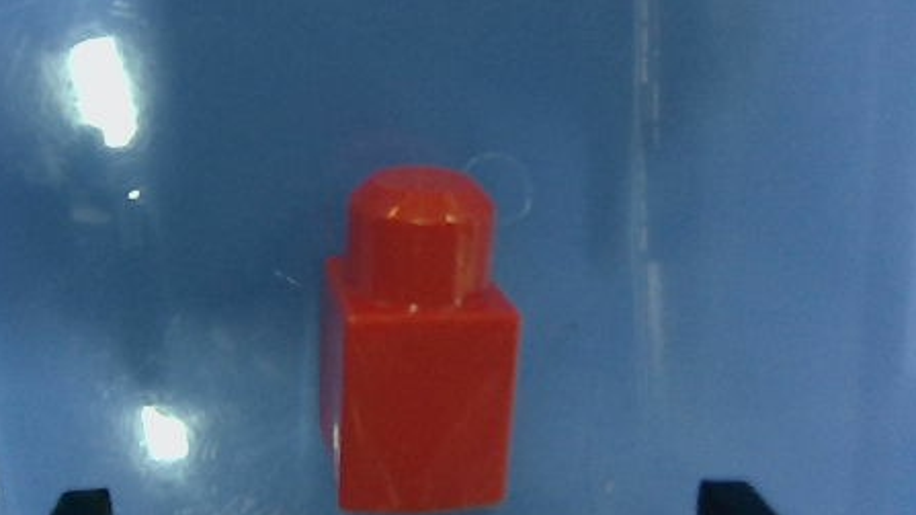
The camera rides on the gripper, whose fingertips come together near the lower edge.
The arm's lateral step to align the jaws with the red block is 0.4 cm right.
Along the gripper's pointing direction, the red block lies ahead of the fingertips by 0.5 cm.
